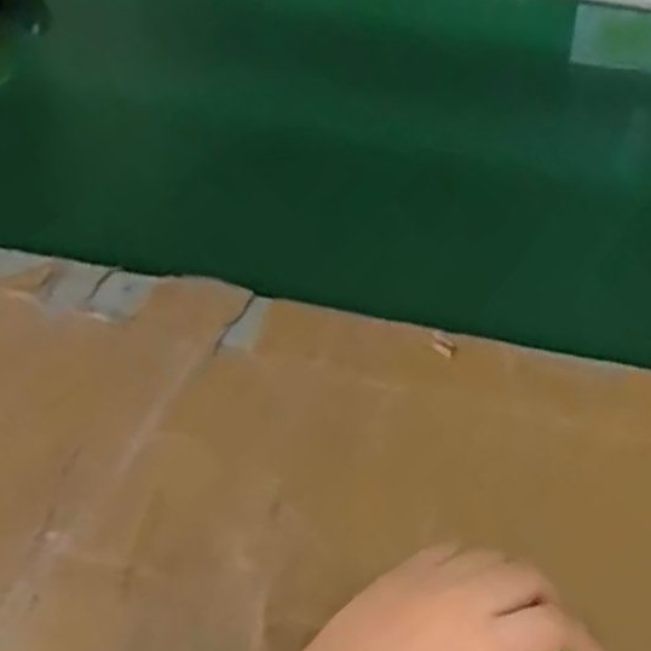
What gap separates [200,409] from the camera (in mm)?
480

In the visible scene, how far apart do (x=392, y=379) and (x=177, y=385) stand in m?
0.12

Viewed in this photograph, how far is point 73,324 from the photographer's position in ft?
1.71

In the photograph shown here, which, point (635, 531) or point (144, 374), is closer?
point (635, 531)

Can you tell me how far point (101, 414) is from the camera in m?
0.48

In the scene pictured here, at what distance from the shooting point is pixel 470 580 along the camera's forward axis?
1.110ft

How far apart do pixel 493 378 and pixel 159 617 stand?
0.20 meters

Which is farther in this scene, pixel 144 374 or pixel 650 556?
pixel 144 374

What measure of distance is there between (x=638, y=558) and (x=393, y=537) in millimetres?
119

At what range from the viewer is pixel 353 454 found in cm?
45.4

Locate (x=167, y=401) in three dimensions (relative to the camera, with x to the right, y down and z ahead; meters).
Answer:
(-0.083, 0.041, 0.484)

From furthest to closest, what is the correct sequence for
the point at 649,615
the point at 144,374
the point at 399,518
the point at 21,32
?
the point at 21,32 → the point at 144,374 → the point at 399,518 → the point at 649,615

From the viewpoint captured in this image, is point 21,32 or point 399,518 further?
point 21,32

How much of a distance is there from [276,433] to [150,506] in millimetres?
71

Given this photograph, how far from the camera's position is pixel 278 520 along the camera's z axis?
0.43 meters

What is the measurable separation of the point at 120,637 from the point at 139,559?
0.04 metres

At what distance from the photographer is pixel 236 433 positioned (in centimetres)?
46.8

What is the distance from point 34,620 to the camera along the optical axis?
41.6 cm

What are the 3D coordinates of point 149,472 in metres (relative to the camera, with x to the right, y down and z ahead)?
(-0.087, 0.075, 0.459)

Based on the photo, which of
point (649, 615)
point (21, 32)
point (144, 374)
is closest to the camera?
point (649, 615)

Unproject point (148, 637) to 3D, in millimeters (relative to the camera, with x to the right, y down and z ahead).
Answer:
(-77, 140, 405)

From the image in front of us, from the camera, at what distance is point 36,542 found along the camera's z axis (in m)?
0.44

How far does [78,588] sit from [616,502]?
0.26 meters
